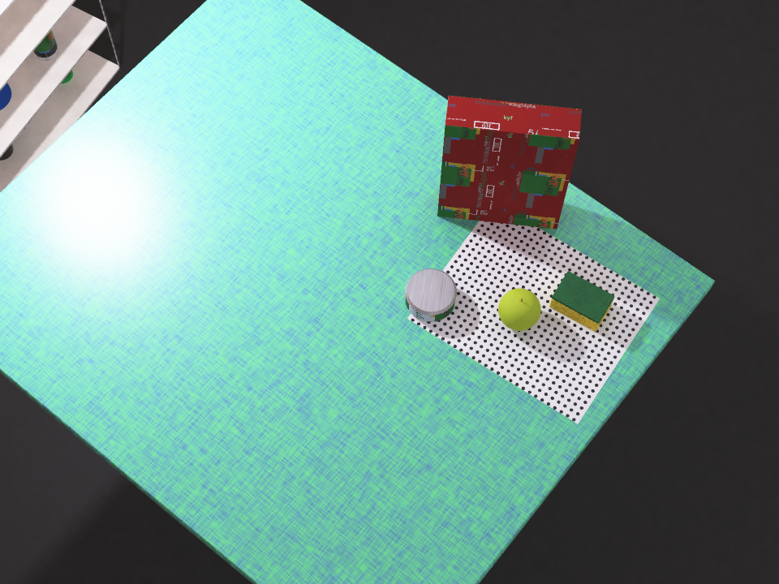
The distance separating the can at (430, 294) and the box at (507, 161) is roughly 0.25m.
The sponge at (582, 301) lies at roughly 2.23m from the camera.
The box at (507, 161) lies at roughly 2.15m from the camera.
